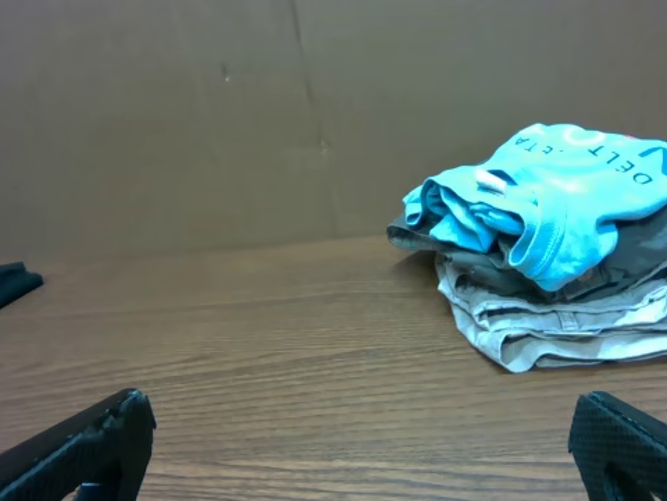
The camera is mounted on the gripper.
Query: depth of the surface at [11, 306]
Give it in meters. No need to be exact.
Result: 0.62 meters from the camera.
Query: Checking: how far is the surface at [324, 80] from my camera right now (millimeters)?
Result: It's roughly 548 millimeters from the lens.
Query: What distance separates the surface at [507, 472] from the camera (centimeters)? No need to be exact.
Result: It's about 27 centimeters away.
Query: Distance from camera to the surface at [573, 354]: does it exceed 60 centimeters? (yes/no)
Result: No.
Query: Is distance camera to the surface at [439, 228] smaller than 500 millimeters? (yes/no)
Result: Yes.
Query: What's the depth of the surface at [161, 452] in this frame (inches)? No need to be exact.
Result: About 13 inches from the camera.
